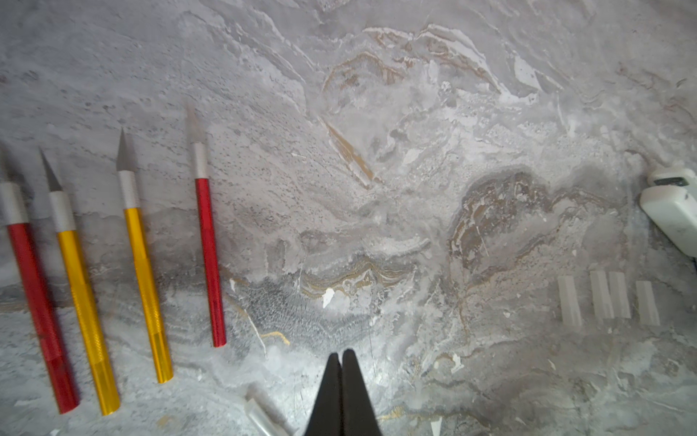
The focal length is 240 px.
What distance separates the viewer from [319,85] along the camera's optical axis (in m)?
0.170

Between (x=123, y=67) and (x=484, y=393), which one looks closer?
(x=123, y=67)

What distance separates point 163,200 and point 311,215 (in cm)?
8.8

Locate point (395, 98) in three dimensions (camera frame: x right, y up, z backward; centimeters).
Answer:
(4.1, 8.8, -18.5)

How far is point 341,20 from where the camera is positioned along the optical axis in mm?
176

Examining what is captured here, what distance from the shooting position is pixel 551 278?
220 mm

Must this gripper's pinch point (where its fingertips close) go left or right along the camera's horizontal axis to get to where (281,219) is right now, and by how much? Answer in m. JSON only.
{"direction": "left", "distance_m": 0.040}

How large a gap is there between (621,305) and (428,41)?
282 millimetres

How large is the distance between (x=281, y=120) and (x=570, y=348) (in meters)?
0.309

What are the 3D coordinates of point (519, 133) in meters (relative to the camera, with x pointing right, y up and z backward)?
(0.156, 0.074, -0.215)

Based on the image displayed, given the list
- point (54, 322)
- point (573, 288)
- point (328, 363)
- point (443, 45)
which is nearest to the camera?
point (328, 363)

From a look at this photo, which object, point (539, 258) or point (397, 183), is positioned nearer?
point (397, 183)

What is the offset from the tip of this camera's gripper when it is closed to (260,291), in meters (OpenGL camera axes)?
(-0.052, 0.009, -0.061)

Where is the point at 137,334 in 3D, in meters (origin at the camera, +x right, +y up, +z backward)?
(-0.117, -0.059, -0.139)

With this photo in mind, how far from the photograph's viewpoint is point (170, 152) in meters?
0.146

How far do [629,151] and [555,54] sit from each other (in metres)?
0.126

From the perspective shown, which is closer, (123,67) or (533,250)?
(123,67)

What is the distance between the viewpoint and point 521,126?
0.708 ft

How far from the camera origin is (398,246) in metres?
0.182

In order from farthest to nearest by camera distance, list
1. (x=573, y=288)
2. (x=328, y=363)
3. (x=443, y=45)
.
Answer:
(x=573, y=288) → (x=443, y=45) → (x=328, y=363)

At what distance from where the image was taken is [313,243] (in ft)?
0.544

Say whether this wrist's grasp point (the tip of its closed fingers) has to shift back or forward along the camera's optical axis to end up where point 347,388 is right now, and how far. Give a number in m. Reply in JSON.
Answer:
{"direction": "back", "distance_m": 0.022}

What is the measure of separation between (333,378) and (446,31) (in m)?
0.243

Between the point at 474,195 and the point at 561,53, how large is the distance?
165 millimetres

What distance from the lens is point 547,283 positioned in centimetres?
21.9

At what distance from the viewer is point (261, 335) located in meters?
0.156

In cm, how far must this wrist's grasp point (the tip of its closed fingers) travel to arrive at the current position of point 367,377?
9.5
